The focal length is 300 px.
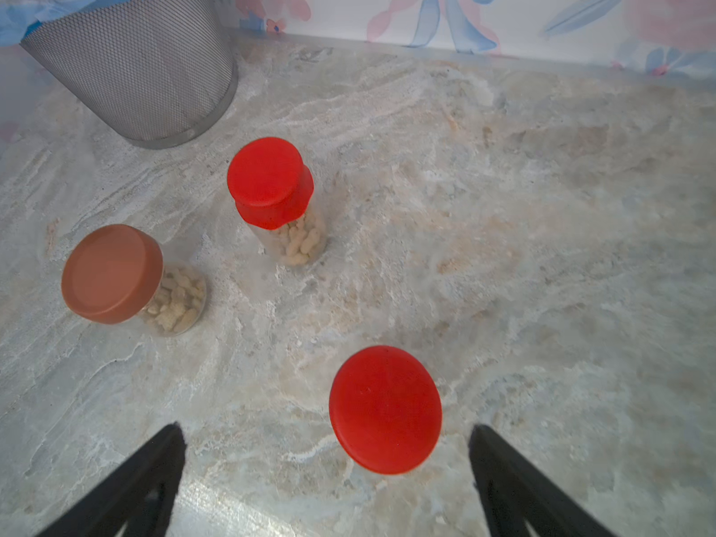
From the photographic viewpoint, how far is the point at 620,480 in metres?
0.27

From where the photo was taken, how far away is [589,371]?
30.1 centimetres

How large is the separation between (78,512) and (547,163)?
456 millimetres

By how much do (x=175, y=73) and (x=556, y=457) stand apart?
557 millimetres

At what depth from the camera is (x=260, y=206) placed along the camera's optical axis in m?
0.23

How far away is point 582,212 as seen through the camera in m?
0.35

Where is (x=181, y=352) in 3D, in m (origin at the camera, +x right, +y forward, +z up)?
(-0.202, 0.326, -0.090)

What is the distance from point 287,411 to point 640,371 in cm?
33.1

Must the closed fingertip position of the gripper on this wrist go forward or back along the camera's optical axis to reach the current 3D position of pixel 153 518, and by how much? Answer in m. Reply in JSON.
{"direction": "back", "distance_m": 0.019}

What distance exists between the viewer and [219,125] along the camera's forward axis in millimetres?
435

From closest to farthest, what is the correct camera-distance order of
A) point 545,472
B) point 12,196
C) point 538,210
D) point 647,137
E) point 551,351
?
point 545,472 → point 551,351 → point 538,210 → point 647,137 → point 12,196

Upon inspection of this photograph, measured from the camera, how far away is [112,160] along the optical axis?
1.399 feet

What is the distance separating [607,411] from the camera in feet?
0.95

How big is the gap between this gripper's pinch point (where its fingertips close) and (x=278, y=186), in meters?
0.19

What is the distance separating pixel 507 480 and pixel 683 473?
0.32 metres

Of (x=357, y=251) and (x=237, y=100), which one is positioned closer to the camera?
(x=357, y=251)

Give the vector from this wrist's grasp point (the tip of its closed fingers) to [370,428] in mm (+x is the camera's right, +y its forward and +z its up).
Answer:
(15, 80, -36)

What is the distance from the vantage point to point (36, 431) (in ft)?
1.00

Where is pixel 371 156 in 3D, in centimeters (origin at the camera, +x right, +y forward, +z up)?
(1.5, 39.7, 13.6)

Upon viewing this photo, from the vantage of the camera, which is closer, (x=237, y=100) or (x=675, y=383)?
(x=675, y=383)

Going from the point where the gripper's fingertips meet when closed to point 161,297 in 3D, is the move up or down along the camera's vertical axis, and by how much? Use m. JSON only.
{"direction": "up", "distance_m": 0.025}

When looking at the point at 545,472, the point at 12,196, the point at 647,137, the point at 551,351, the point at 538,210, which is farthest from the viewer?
the point at 12,196

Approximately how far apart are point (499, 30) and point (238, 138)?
0.39 m

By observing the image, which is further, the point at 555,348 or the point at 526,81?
the point at 526,81

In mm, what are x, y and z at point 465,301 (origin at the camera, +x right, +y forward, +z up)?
(110, 328, -33)

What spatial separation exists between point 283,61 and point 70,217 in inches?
15.24

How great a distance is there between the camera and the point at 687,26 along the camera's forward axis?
38.8cm
